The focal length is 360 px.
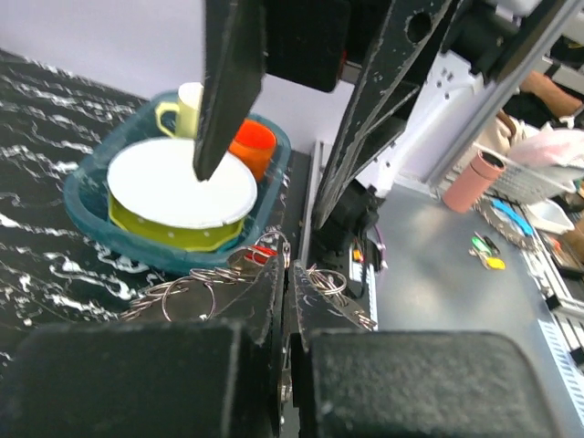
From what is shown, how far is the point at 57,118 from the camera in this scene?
61.8 centimetres

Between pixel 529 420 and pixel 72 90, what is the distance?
83.7cm

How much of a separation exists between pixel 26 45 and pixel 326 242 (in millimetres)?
749

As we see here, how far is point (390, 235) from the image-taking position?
2.257 feet

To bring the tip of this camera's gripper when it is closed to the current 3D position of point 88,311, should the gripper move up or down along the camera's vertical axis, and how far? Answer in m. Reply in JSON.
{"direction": "down", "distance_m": 0.086}

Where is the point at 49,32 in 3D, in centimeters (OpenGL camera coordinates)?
(-49.6, 38.6, -71.6)

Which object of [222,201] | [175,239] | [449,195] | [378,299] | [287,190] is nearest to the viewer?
[175,239]

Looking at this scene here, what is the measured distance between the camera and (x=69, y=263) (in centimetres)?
44.8

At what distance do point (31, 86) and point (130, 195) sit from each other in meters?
0.402

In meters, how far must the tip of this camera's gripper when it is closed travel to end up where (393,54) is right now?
0.091

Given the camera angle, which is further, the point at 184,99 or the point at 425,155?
the point at 425,155

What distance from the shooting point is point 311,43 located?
0.545 ft

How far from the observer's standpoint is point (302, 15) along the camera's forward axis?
15.7 cm

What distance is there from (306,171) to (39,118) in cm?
49.5

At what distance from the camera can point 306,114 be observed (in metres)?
0.797

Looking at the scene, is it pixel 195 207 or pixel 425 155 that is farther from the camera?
pixel 425 155

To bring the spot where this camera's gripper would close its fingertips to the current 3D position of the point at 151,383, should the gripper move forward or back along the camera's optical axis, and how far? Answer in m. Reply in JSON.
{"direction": "back", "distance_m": 0.114}

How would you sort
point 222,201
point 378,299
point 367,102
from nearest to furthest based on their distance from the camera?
1. point 367,102
2. point 222,201
3. point 378,299

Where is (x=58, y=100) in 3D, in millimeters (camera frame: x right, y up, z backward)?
(-434, 225, -651)

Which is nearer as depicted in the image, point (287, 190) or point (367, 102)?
point (367, 102)

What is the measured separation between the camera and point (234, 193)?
0.523 meters

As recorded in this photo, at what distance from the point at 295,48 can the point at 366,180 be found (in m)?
0.346

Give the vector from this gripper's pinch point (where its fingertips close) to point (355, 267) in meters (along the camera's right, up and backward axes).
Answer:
(0.106, -0.057, -0.450)

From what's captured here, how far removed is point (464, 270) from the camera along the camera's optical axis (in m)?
0.690

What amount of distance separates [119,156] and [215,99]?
0.425 meters

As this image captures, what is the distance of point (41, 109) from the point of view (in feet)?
2.040

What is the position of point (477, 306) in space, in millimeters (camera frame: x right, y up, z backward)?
(331, -150, -633)
